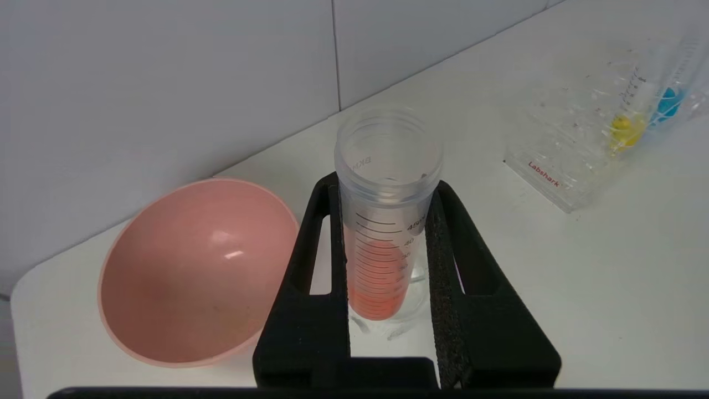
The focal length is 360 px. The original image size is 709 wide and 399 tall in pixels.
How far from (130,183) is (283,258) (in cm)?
17.4

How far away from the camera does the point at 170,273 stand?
1.030 ft

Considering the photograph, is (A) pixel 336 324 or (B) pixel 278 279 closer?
(A) pixel 336 324

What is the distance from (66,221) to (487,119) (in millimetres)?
468

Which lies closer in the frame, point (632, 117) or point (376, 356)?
point (376, 356)

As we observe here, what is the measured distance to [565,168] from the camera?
14.57 inches

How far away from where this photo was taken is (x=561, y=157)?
36.5 cm

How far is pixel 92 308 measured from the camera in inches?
12.94

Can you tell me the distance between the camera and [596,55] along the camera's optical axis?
0.50 m

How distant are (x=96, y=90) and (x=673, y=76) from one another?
1.694 feet

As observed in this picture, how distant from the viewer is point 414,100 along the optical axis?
46.5 centimetres

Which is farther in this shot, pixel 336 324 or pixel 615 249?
pixel 615 249

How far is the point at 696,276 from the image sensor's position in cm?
32.6

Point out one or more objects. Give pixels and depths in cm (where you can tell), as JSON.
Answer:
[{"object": "clear glass container", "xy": [422, 277]}, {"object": "tube", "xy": [382, 244], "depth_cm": 12.2}]

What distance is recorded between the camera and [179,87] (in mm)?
310

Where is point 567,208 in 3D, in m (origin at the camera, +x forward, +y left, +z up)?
(0.366, -0.223, -0.012)

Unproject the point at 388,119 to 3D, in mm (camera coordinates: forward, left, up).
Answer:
(115, -12, 25)

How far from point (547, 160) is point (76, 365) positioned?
0.48 m
